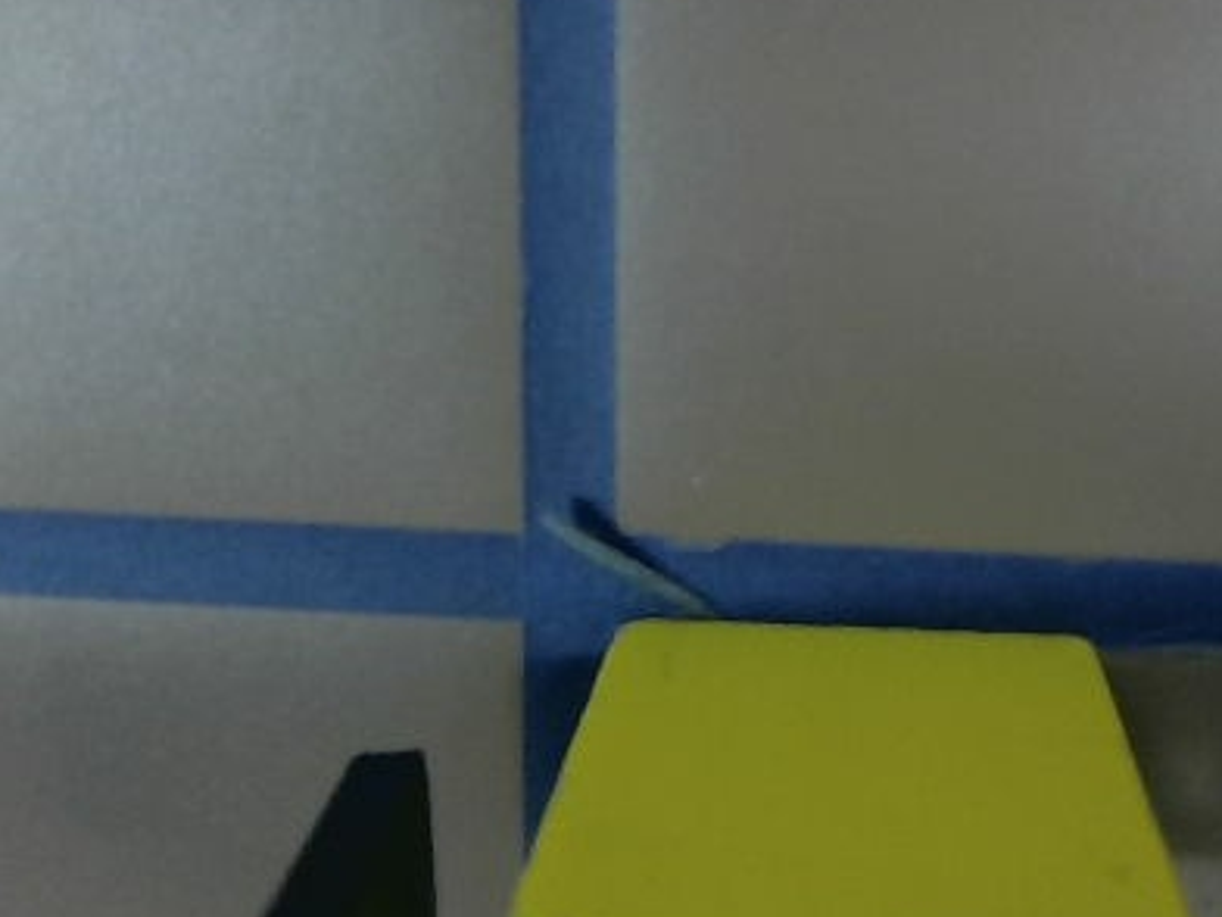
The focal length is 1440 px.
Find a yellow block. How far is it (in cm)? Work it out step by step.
Pixel: (855, 809)
Edges: (547, 810), (1151, 810)
Span in the image = 1151 - 547 = 604 px
Real span ≈ 5.4 cm
Distance = focal length × real span / span in the image = 1440 × 5.4 / 604 = 12.9 cm
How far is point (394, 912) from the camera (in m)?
0.13
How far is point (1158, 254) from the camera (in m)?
0.15
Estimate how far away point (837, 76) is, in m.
0.15
